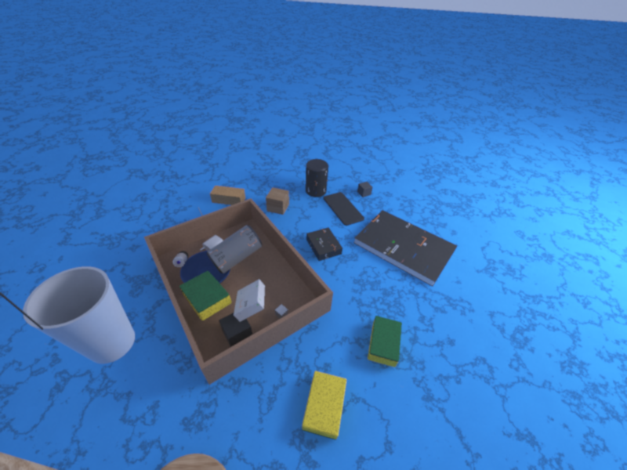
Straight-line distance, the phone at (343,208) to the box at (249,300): 47.8 centimetres.
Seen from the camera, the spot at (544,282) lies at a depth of 81.3 centimetres.
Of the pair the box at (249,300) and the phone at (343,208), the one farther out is the phone.
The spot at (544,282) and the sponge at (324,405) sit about 67.5 centimetres from each other.
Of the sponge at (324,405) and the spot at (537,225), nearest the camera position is the sponge at (324,405).
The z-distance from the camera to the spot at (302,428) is 53.9 centimetres.
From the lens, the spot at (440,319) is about 72.0 centimetres away.
